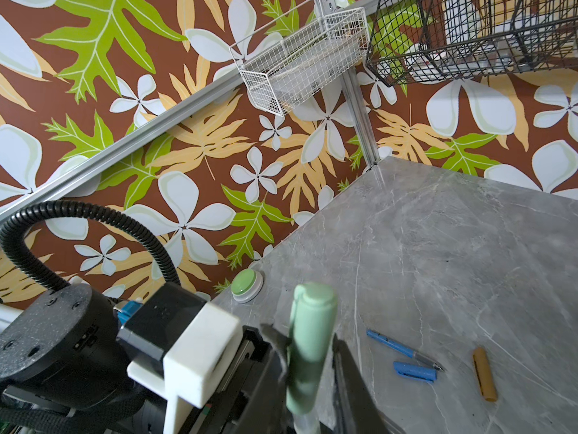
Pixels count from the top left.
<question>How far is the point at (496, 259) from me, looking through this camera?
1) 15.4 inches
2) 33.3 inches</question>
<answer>1</answer>
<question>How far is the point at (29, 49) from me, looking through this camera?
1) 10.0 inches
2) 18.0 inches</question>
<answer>2</answer>
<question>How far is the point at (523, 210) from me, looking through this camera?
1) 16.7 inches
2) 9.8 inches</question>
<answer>1</answer>
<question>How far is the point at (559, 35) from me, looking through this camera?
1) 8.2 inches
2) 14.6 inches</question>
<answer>1</answer>
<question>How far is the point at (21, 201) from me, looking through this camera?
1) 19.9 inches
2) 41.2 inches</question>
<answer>1</answer>
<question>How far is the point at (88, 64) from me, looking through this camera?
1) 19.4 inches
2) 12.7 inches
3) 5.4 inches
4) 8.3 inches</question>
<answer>1</answer>
